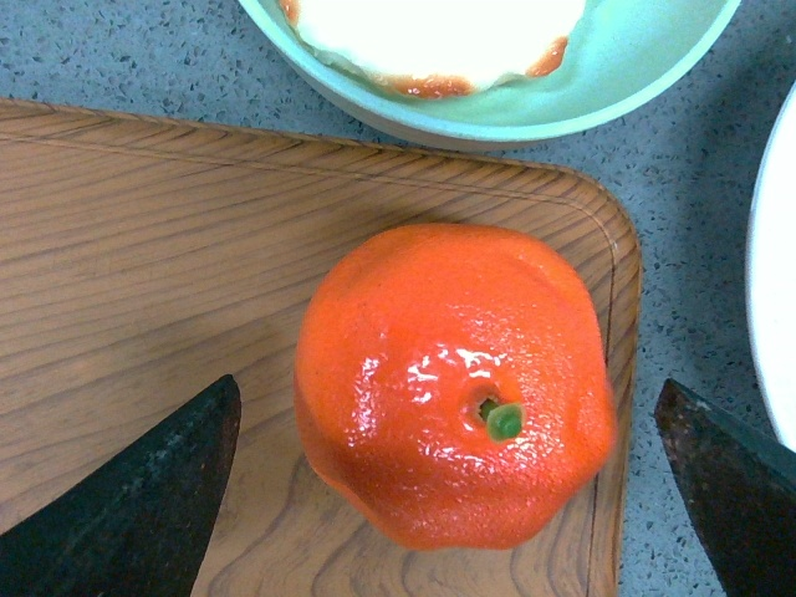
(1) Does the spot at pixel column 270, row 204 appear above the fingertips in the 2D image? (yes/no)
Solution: Yes.
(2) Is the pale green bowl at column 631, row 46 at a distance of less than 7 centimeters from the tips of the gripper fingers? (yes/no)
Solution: No.
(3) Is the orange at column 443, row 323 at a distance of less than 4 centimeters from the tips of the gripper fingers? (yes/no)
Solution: Yes.
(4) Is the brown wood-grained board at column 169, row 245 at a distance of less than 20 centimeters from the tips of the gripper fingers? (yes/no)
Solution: Yes.
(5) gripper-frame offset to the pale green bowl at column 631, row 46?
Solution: Right: 5.3 centimeters; up: 6.1 centimeters; forward: 7.2 centimeters.
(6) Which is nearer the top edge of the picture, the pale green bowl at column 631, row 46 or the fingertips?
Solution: The pale green bowl at column 631, row 46.
